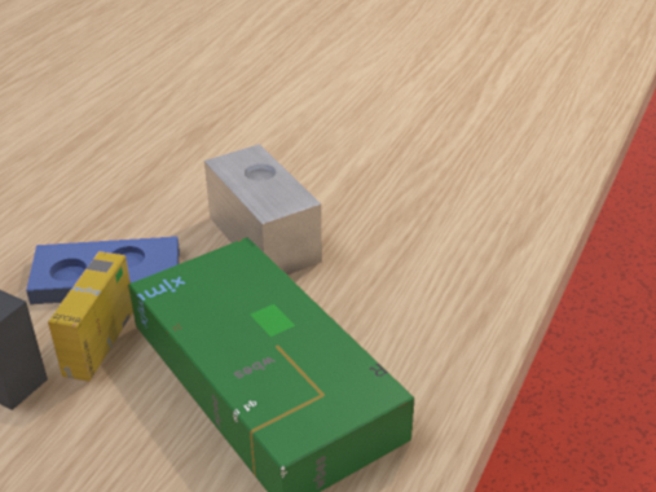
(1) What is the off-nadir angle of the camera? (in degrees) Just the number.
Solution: 53
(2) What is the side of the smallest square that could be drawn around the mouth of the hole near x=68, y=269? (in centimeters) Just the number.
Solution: 2
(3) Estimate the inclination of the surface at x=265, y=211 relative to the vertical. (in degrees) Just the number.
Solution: 90
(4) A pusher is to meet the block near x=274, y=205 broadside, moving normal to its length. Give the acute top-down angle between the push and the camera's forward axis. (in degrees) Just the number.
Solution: 59
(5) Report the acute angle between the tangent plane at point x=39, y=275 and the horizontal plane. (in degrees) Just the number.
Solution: 0
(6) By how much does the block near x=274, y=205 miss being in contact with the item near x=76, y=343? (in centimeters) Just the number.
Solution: 7
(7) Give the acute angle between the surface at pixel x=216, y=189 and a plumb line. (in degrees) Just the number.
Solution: 0
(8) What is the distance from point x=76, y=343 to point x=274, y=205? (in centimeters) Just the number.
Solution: 13
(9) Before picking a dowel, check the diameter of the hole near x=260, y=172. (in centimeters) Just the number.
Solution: 2
